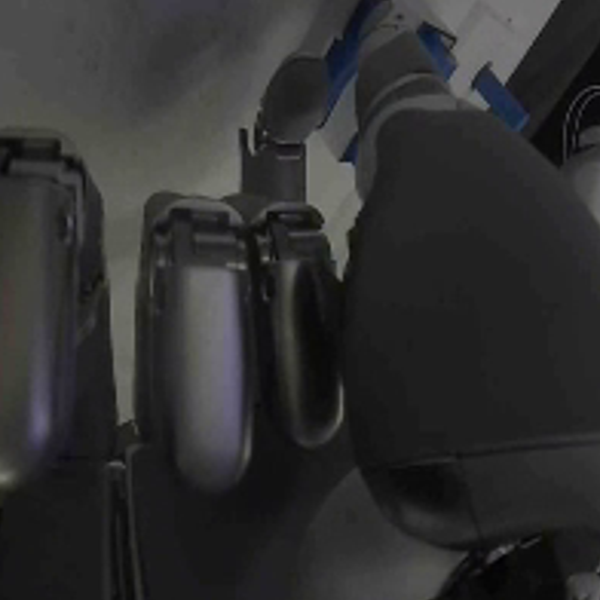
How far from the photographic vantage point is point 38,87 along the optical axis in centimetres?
9.5

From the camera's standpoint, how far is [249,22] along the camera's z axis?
0.122m

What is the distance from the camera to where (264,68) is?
0.142m

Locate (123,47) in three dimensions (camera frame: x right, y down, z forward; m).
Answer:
(-0.052, -0.055, 0.102)

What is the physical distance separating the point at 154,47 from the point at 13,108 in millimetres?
44

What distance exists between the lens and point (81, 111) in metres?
0.109

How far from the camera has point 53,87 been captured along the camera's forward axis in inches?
3.83

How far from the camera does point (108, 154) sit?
12.8 cm

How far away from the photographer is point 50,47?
0.290 feet

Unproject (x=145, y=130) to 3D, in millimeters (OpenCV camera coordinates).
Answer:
(-54, -44, 130)

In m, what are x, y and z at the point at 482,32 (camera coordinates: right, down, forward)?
(0.113, -0.128, 0.212)

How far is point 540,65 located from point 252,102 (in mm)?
380

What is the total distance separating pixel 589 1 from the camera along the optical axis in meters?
0.339

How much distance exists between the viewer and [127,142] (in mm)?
129
